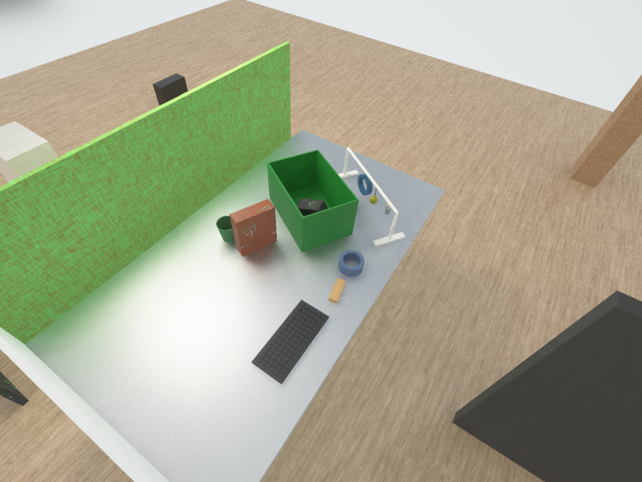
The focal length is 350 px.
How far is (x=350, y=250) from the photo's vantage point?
1.509 m

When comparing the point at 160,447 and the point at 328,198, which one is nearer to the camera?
the point at 160,447

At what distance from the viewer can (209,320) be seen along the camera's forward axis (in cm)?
131.4

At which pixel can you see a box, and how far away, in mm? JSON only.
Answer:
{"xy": [310, 206], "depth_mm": 1556}

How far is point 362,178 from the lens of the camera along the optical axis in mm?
1742

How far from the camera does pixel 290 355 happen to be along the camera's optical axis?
4.033 ft

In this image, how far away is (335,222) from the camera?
149.9 cm

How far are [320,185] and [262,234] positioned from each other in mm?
451

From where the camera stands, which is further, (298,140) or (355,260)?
(298,140)

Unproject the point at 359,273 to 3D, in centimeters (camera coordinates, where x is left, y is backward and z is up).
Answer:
(-16.1, -147.8, -13.7)

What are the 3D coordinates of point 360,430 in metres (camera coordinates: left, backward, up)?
(-0.215, -1.896, -1.028)

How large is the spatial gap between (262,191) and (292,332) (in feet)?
2.612

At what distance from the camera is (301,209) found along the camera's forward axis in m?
1.572

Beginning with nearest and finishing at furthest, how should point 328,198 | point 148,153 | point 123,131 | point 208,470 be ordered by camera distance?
1. point 208,470
2. point 123,131
3. point 148,153
4. point 328,198

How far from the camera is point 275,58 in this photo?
180.1cm

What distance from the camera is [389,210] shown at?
154.7 cm

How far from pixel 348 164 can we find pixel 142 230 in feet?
3.619

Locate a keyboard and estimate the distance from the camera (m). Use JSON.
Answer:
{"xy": [290, 341], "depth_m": 1.261}

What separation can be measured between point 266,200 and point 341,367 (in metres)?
1.198
